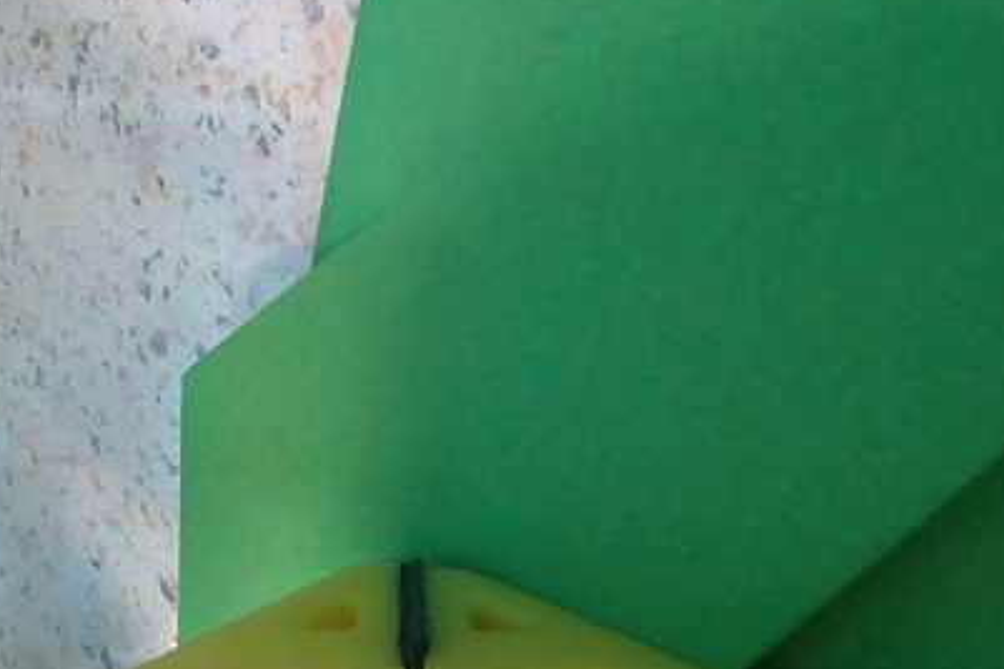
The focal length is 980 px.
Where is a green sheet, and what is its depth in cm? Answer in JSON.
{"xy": [837, 201], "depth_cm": 5.8}
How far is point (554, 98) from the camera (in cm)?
7.1
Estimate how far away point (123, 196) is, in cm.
12.5
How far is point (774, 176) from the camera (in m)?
0.060
